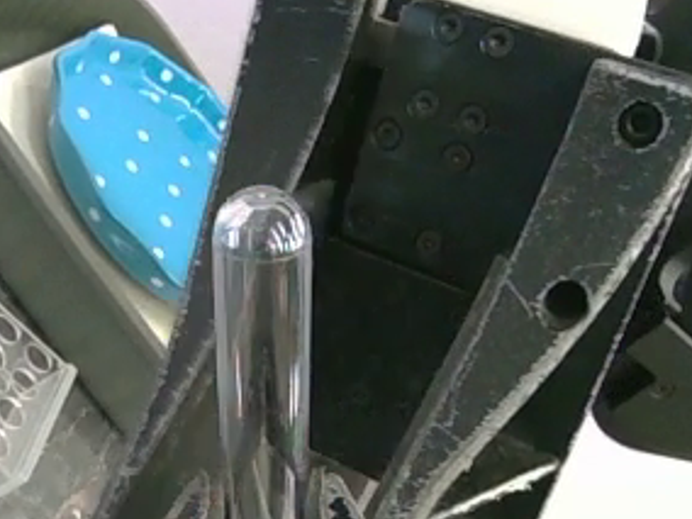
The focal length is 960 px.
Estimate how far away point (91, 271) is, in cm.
44.3
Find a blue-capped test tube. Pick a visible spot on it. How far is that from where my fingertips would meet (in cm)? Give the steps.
Where the fingertips would meet: at (268, 500), depth ≈ 14.9 cm
Blue-capped test tube: at (261, 242), depth ≈ 11.2 cm
Forward = object depth - fingertip depth = 11.2 - 14.9 = -3.7 cm
Right of the fingertips ≈ 0.0 cm
Down from the fingertips ≈ -3.5 cm
Straight-line distance = √(forward² + right² + down²) = √((-3.7)² + 0.0² + (-3.5)²) = 5.1 cm
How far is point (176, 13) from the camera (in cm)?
71.8
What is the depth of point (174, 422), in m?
0.160
